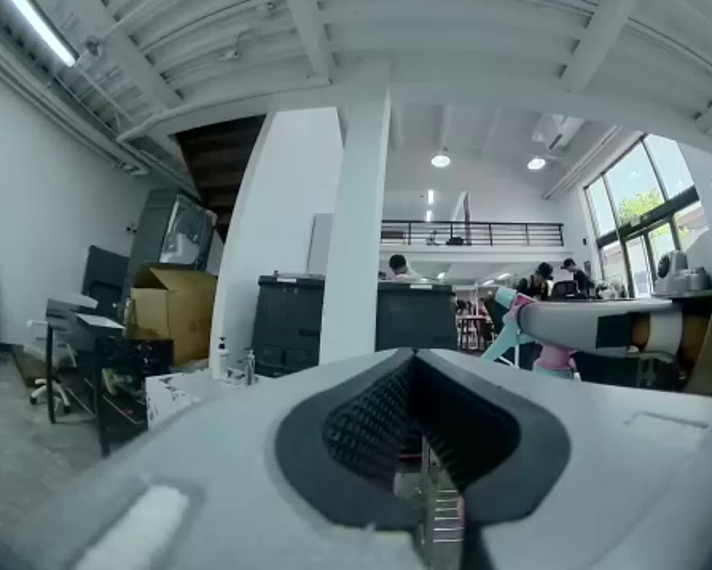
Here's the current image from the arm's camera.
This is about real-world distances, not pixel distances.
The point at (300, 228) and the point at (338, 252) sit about 5 ft from each other.
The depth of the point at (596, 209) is 14 ft.
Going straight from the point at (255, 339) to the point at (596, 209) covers 27 ft.
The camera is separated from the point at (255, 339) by 5 ft.
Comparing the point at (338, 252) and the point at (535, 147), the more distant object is the point at (535, 147).
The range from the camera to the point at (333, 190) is 11 ft.
